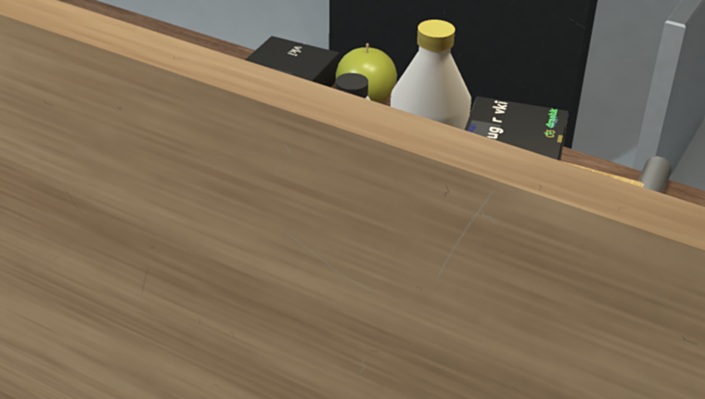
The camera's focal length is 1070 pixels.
sensor-to-surface at 267,60 distance (centimetres) ... 119.1
the surface at 472,118 depth estimate (centimetres) ... 78.2
the surface at 341,46 camera range (centimetres) ... 261.7
measured depth of the surface at 662,165 (centimetres) ... 105.9
farther one between the surface at 147,146 and the surface at 648,299 ... surface at 147,146
